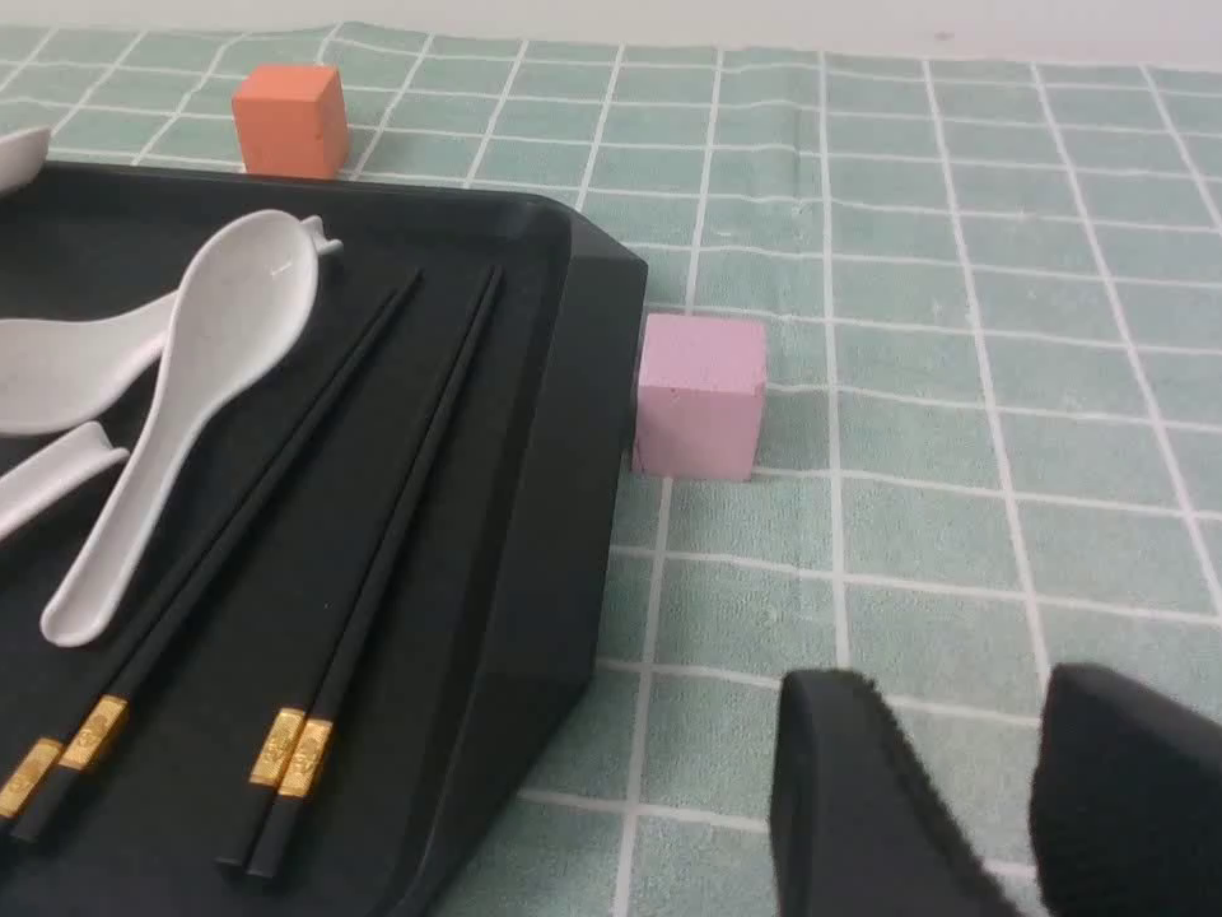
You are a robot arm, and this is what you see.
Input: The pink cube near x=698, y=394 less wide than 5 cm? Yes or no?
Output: yes
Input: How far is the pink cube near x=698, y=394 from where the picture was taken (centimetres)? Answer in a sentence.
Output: It's about 31.7 cm away.
